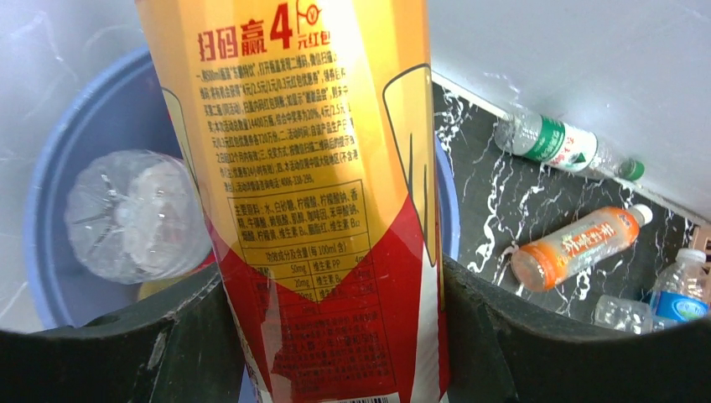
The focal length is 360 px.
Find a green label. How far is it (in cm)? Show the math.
Pixel: (552, 136)
Endpoints: (538, 160), (556, 121)
Size in pixels = sqrt((556 - 538)^2 + (160 - 121)^2) = 43 px
Physical size: about 5.7 cm
Depth = focal length * physical size / size in pixels = 360 * 5.7 / 43 = 47.7 cm
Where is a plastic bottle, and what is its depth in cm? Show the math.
Pixel: (552, 259)
Endpoints: (573, 223), (593, 264)
Size in pixels = sqrt((593 - 573)^2 + (264 - 223)^2) = 46 px
Physical size: about 6.0 cm
Depth = focal length * physical size / size in pixels = 360 * 6.0 / 46 = 47.0 cm
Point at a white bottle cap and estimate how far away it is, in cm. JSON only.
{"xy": [694, 255], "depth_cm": 54.3}
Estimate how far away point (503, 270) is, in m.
0.527
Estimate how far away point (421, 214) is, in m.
0.088
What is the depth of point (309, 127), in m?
0.076
